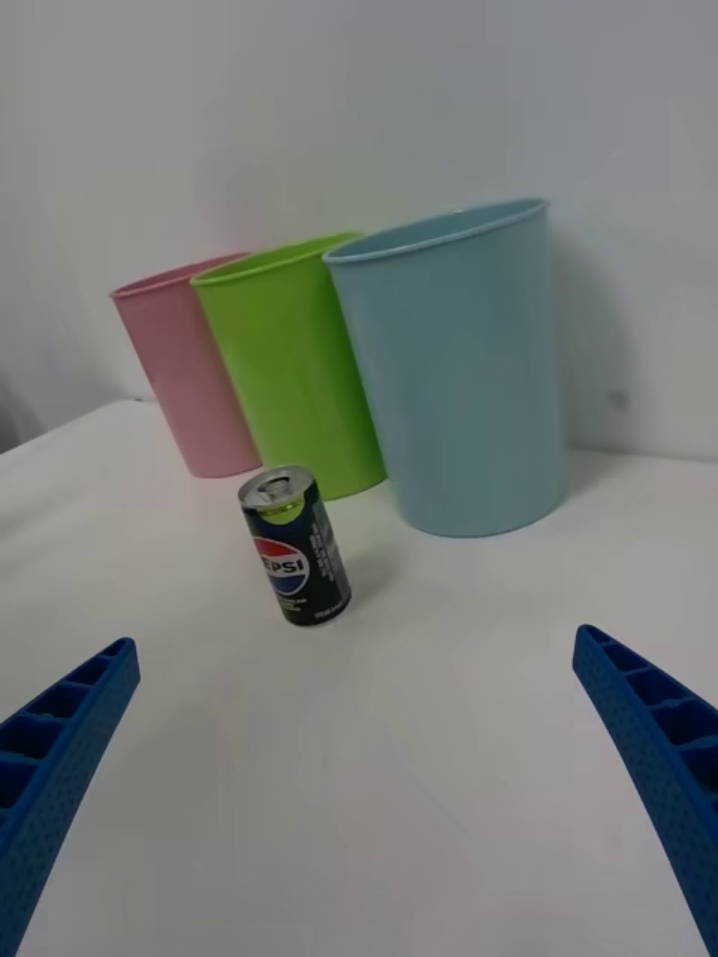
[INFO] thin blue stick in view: No.
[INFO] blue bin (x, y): [458, 373]
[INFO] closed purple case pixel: Not in view.
